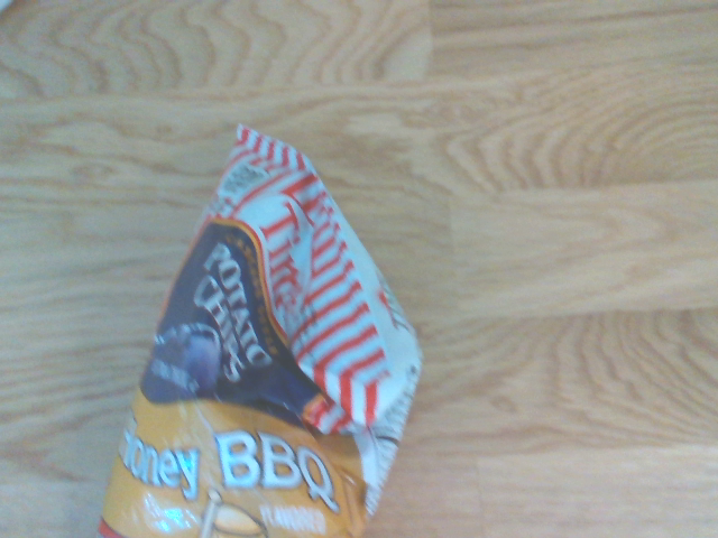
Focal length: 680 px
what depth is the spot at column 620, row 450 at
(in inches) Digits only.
10.2
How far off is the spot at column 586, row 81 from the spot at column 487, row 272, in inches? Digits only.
3.7
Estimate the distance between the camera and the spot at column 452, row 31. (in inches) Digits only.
11.5
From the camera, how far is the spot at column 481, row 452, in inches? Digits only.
10.2
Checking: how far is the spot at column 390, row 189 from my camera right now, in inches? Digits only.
11.0
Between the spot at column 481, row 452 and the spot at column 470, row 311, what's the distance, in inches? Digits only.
2.1
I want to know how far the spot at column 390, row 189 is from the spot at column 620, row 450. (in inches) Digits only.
5.3
